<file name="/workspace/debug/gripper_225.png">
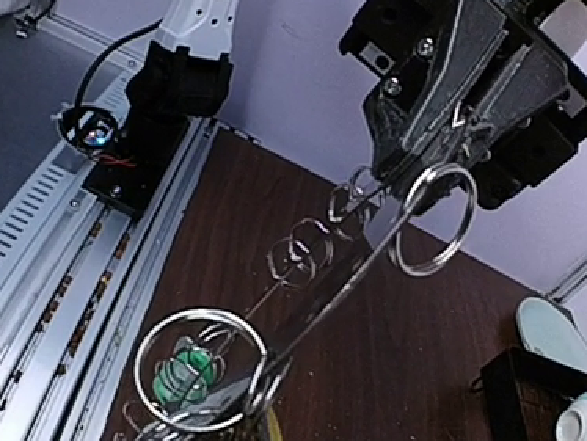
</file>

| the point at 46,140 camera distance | 0.523 metres |
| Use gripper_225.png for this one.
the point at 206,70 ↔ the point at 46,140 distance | 0.194 metres |
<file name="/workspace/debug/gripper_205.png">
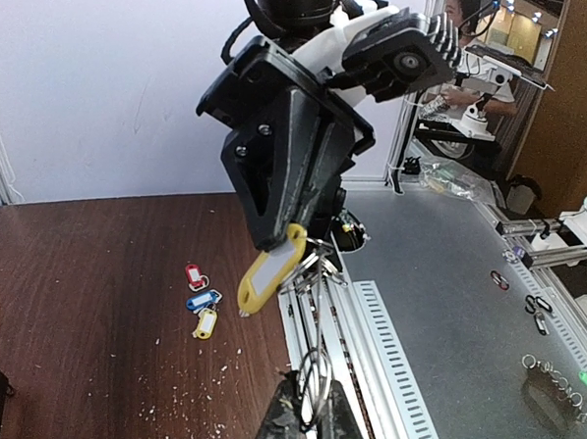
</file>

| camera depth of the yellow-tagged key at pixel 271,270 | 0.144 metres |
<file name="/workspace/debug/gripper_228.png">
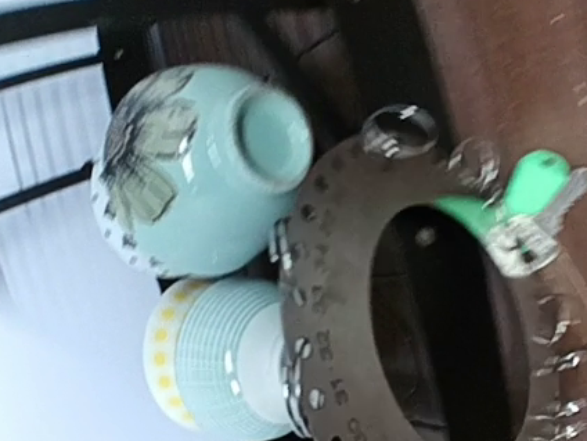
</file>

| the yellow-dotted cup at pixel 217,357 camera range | 0.252 metres |
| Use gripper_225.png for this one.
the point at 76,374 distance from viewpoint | 0.373 metres |
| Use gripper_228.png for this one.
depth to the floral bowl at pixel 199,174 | 0.205 metres |
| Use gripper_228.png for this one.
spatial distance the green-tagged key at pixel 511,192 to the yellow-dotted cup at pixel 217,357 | 0.176 metres |
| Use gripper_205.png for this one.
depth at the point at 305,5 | 0.190 metres |
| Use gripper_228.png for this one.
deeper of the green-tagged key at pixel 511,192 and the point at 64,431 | the point at 64,431 |
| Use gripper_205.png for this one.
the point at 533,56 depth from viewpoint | 2.915 metres |
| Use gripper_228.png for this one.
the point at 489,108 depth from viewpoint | 0.186 metres |
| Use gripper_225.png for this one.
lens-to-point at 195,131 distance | 0.681 metres |
